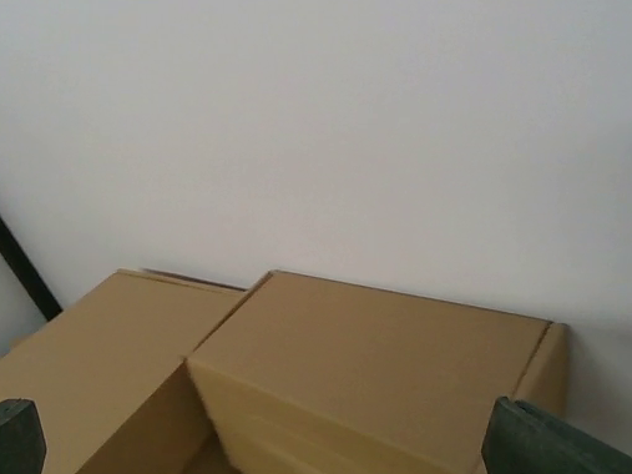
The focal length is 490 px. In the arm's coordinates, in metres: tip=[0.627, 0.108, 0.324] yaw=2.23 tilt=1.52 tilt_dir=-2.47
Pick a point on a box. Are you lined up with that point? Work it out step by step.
Box: pixel (104, 374)
Where the gripper would land if it went straight down: below the image
Error right in the image ≈ -0.154 m
Error up in the image ≈ 0.194 m
Image right, in the arm's axes = (cos(yaw), sin(yaw)) = (cos(2.23), sin(2.23)) = (-0.612, 0.790)
Image up, in the arm's axes = (-sin(yaw), cos(yaw)) = (-0.790, -0.612)
Move = error right × image right + error up × image up = -0.154 × (-0.612, 0.790) + 0.194 × (-0.790, -0.612) = (-0.059, -0.240) m
Target = tip + move = (0.627, 0.108) + (-0.059, -0.240) = (0.568, -0.132) m
Length of the move = √((-0.059)² + (-0.240)²) = 0.247 m
Lined up (within 0.02 m)? 0.247 ≥ 0.02, so no
